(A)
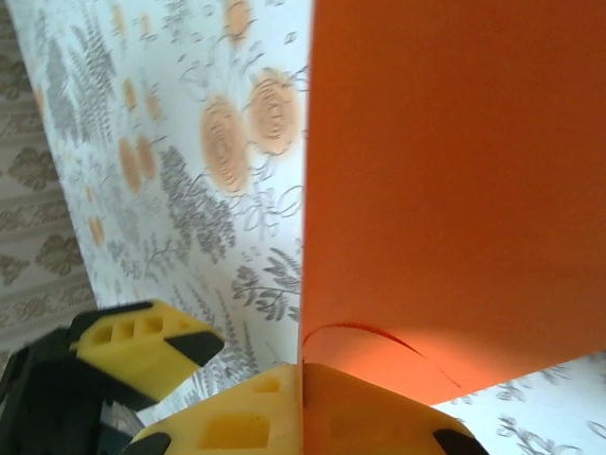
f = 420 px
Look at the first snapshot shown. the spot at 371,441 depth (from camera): 6.0cm.
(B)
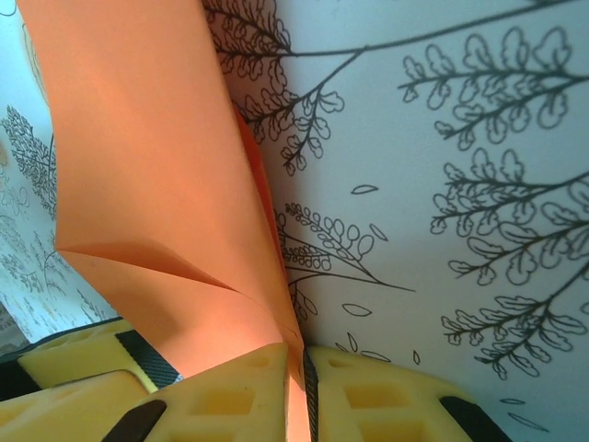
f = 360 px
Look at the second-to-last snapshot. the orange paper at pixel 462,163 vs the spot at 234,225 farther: The spot at 234,225.
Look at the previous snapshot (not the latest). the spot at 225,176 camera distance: 18.5cm.
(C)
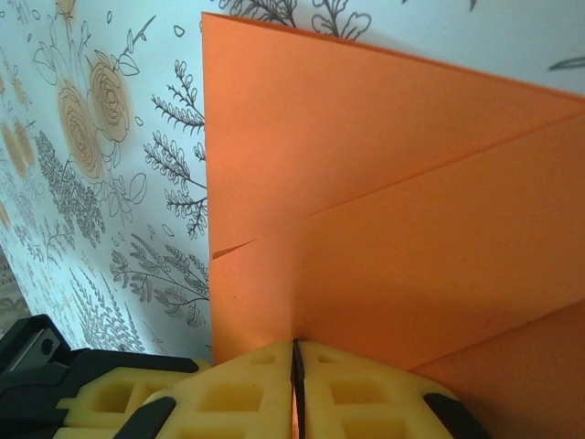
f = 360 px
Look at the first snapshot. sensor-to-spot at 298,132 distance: 13.7cm.
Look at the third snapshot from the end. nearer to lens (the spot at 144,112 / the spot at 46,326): The spot at 144,112.
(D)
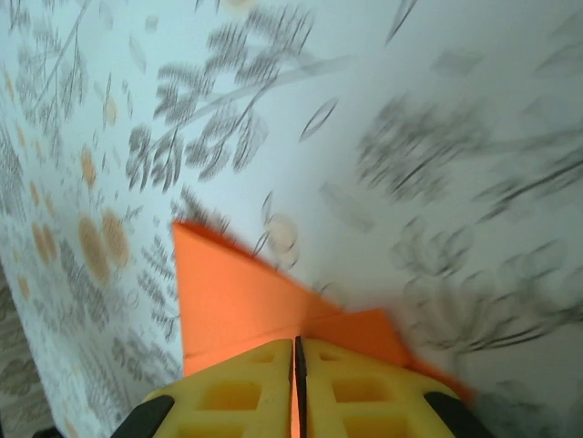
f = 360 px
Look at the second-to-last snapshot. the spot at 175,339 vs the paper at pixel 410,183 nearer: The paper at pixel 410,183.
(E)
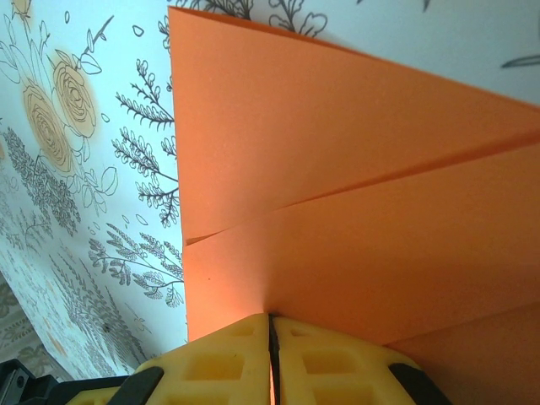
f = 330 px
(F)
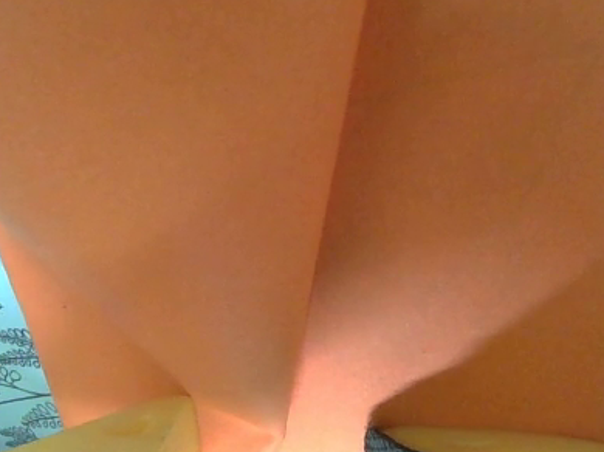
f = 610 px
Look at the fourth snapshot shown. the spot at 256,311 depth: 10.3cm.
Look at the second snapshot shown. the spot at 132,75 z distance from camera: 7.8cm.
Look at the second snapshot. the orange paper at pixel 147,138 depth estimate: 8.5cm.
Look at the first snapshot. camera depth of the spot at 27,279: 63.0cm.
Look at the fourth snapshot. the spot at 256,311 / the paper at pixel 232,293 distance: 1.1cm.
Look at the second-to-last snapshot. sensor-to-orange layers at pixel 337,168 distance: 5.8cm.
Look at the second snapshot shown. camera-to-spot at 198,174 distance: 7.9cm.
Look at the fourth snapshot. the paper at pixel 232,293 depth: 10.9cm.
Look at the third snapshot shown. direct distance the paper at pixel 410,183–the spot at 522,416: 4.2cm.
